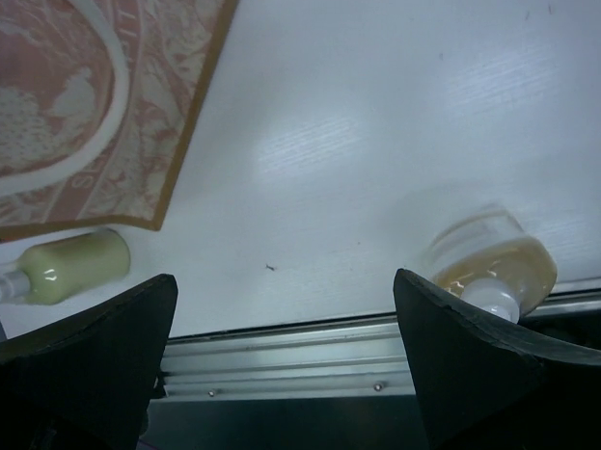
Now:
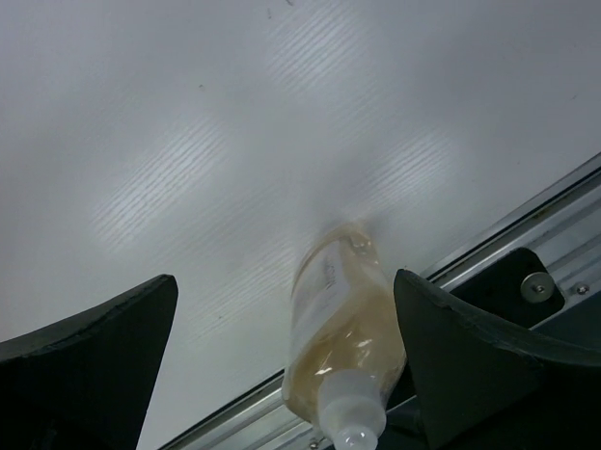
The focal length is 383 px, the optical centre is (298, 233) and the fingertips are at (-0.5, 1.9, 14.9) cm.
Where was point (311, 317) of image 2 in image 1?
[466, 247]
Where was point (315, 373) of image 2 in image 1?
[466, 275]
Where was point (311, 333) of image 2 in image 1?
[468, 253]
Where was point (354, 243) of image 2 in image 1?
[512, 220]
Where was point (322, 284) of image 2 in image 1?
[481, 233]
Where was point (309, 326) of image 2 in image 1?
[465, 250]
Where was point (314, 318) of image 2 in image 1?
[470, 247]
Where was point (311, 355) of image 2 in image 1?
[465, 264]
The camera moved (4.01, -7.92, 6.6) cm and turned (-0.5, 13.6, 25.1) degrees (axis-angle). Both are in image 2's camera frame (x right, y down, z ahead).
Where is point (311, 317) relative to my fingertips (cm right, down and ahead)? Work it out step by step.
Match in image 1: (466, 247)
Lens distortion: small
Without the rotation = (466, 247) rotated by (0.5, -13.6, -25.1) degrees = (359, 194)
Shift in y = 194 − 317 = -123 px
Pixels from centre = 194 − 233 = -39 px
Depth = (focal length × move down − pixels from centre × move ahead) / shift = (383 × (-7.92) − (-39) × 6.6) / (-123) = (-3033.36 − (-257.4)) / (-123) = -2775.96 / (-123) = 22.6 cm
Right of the camera = (x − centre x) × depth / focal length = (311 − 298) × 22.6 / 383 = 0.8 cm
Down from the camera = (y − centre y) × depth / focal length = (317 − 233) × 22.6 / 383 = 5.0 cm
From the fingertips = (right, down, depth) − fingertips = (0.8, 5.0, 22.6) − (-0.5, 1.9, 14.9) = (1.3, 3.1, 7.7) cm
Between the fingers? no
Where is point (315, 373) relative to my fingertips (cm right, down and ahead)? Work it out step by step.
Match in image 1: (466, 275)
Lens distortion: small
Without the rotation = (466, 275) rotated by (0.5, -13.6, -25.1) degrees = (370, 218)
Shift in y = 218 − 373 = -155 px
Pixels from centre = 218 − 233 = -15 px
Depth = (focal length × move down − pixels from centre × move ahead) / shift = (383 × (-7.92) − (-15) × 6.6) / (-155) = (-3033.36 − (-99)) / (-155) = -2934.36 / (-155) = 18.9 cm
Right of the camera = (x − centre x) × depth / focal length = (315 − 298) × 18.9 / 383 = 0.8 cm
Down from the camera = (y − centre y) × depth / focal length = (373 − 233) × 18.9 / 383 = 6.9 cm
From the fingertips = (right, down, depth) − fingertips = (0.8, 6.9, 18.9) − (-0.5, 1.9, 14.9) = (1.3, 5.0, 4.0) cm
Between the fingers? no
